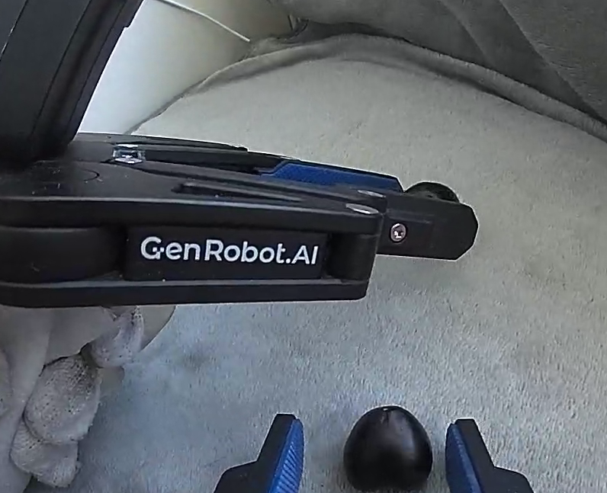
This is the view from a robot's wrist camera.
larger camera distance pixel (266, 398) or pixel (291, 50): Pixel (291, 50).
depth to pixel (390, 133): 9.5 inches.
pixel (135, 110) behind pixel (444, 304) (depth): 7.8 inches.
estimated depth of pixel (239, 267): 3.3 inches.
